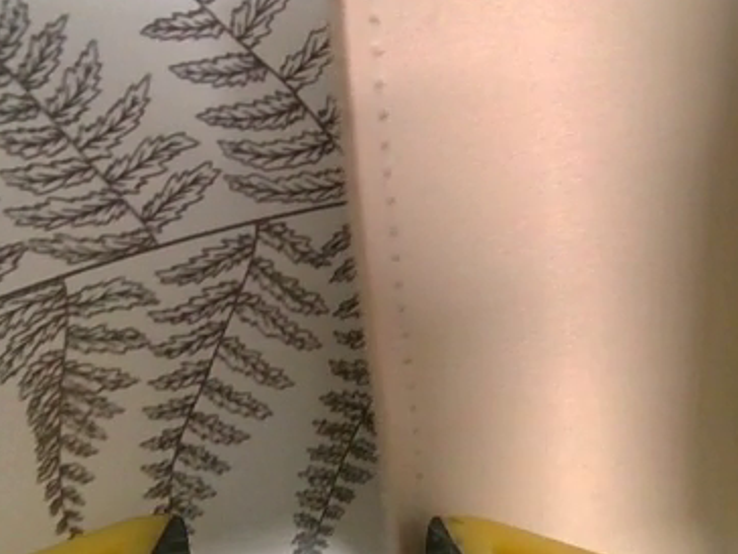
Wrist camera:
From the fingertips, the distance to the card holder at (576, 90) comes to 6.3 cm.
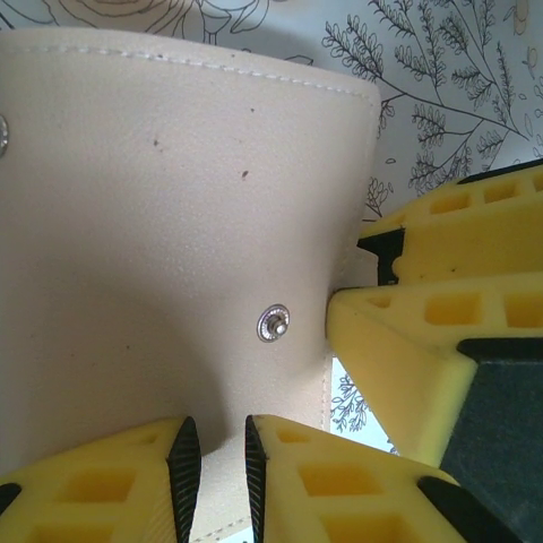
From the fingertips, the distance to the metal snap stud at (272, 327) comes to 2.5 cm.
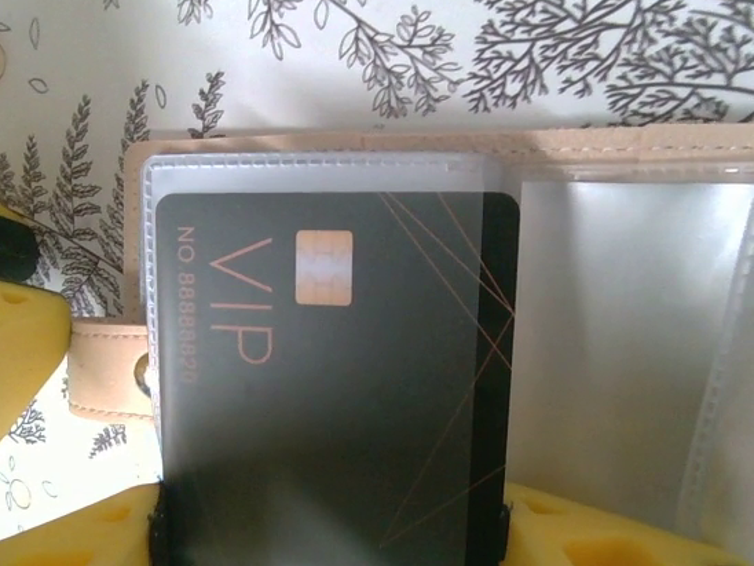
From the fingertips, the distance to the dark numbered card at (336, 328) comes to 3.5 cm.
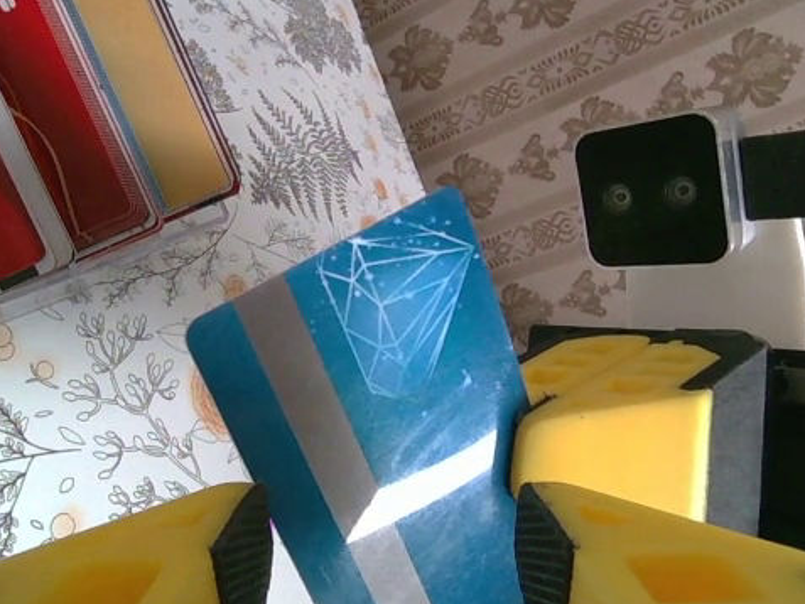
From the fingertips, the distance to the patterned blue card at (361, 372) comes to 2.1 cm.
